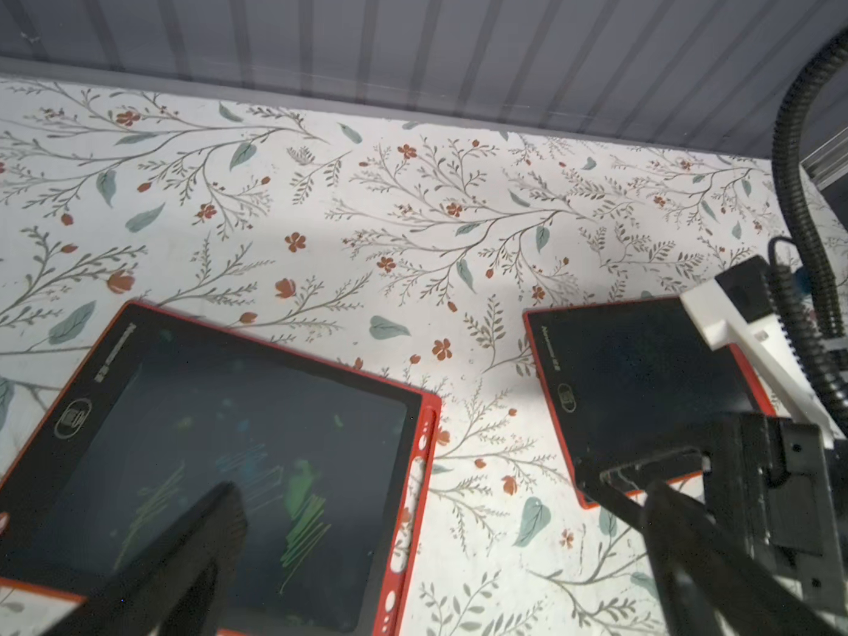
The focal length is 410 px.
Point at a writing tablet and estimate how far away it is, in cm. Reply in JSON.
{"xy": [187, 406], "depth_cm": 25.0}
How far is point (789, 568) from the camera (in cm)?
15.2
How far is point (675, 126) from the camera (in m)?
0.54
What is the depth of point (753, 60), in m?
0.47
